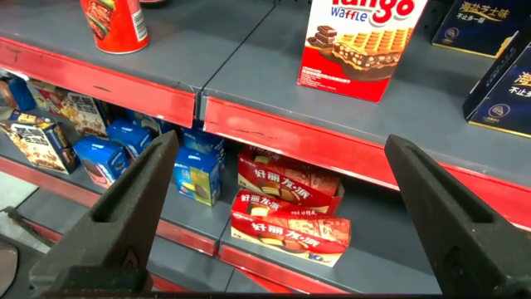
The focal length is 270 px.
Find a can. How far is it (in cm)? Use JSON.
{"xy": [114, 17], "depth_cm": 32.1}
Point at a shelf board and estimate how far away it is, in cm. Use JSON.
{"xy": [307, 123], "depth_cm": 29.7}
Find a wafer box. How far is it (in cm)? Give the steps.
Position in the image: (360, 29)
Edges: (307, 33), (403, 51)
Size in pixels = √((403 - 307)² + (51 - 33)²) = 98 px
Actual size ≈ 9.8 cm
Distance = focal length × actual size / size in pixels = 270 × 9.8 / 98 = 27.0 cm
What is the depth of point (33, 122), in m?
0.602
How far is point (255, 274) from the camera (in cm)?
64.4
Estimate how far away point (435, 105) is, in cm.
32.3
